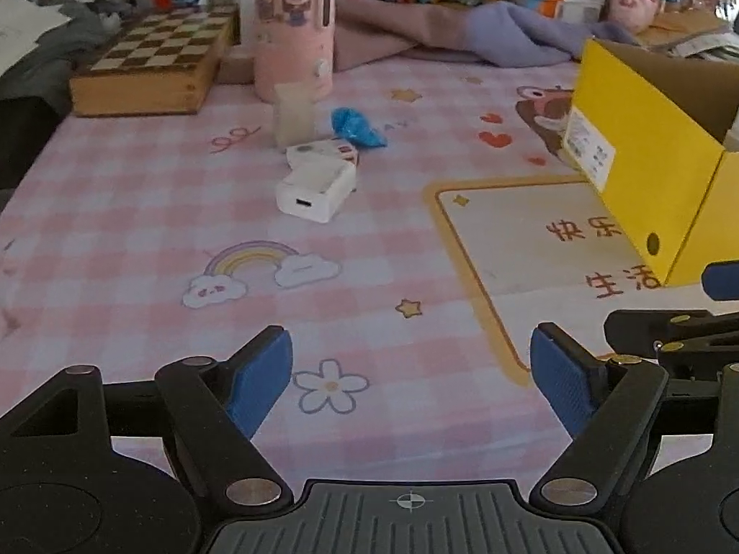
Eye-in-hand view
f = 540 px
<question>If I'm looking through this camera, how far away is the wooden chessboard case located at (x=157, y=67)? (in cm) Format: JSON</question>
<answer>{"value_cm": 49.5}</answer>
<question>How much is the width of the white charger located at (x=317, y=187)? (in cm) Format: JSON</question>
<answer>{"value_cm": 4.9}</answer>
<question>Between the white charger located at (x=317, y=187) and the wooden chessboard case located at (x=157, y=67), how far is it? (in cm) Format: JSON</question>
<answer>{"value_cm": 25.5}</answer>
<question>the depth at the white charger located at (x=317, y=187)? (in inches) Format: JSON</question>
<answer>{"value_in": 15.2}</answer>
